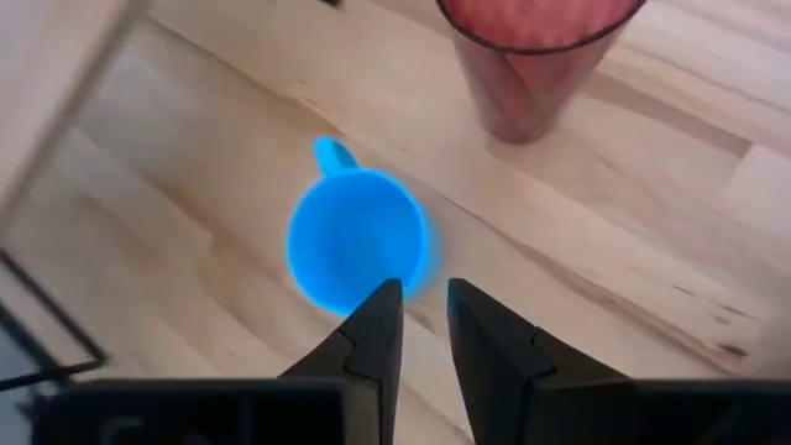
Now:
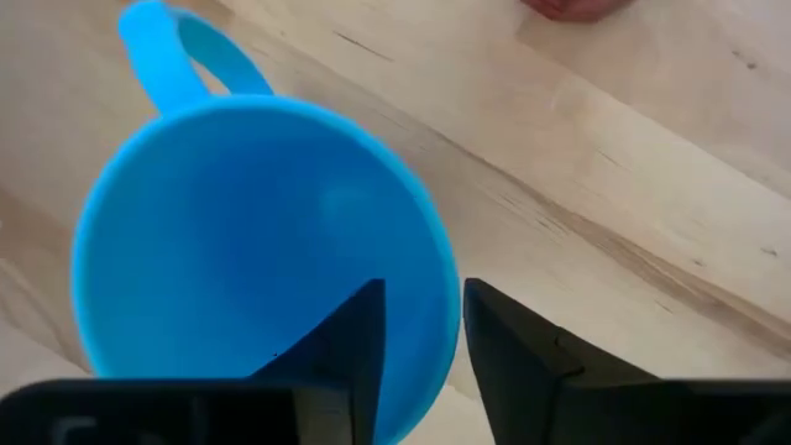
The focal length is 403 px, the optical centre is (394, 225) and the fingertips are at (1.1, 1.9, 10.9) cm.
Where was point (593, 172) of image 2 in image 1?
[526, 218]
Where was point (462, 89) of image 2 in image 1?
[456, 173]
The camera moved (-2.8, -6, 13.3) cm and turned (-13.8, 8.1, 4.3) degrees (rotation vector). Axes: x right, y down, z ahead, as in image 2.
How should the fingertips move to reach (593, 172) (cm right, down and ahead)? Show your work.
Same point in image 1: (526, 218)
Lens distortion: small
Corrected for the turn = (526, 218) rotated by (13.8, -8.1, -4.3) degrees = (464, 113)
Shift in x = 464 - 593 = -129 px
Pixels from centre = 464 - 394 = 70 px
Depth = (focal length * move right - pixels from centre * move ahead) / shift = (403 * (-2.8) - 70 * 13.3) / (-129) = (-1128.4 - 931) / (-129) = -2059.4 / (-129) = 16.0 cm
Right of the camera = (x - centre x) * depth / focal length = (593 - 394) * 16.0 / 403 = 7.9 cm
Down from the camera = (y - centre y) * depth / focal length = (172 - 225) * 16.0 / 403 = -2.1 cm
Offset = (right, down, depth) - fingertips = (7.9, -2.1, 16.0) - (1.1, 1.9, 10.9) = (6.8, -4.0, 5.1) cm
If I closed now, would that point be between the fingertips? no
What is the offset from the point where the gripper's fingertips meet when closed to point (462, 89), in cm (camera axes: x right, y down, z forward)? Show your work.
Same point in image 1: (456, 173)
Lens distortion: small
Corrected for the turn = (456, 173) rotated by (13.8, -8.1, -4.3) degrees = (392, 68)
Shift in x = 392 - 462 = -70 px
Pixels from centre = 392 - 394 = -2 px
Depth = (focal length * move right - pixels from centre * move ahead) / shift = (403 * (-2.8) - (-2) * 13.3) / (-70) = (-1128.4 - (-26.6)) / (-70) = -1101.8 / (-70) = 15.7 cm
Right of the camera = (x - centre x) * depth / focal length = (462 - 394) * 15.7 / 403 = 2.6 cm
Down from the camera = (y - centre y) * depth / focal length = (89 - 225) * 15.7 / 403 = -5.3 cm
Offset = (right, down, depth) - fingertips = (2.6, -5.3, 15.7) - (1.1, 1.9, 10.9) = (1.5, -7.2, 4.8) cm
If I closed now, would that point be between the fingertips? no
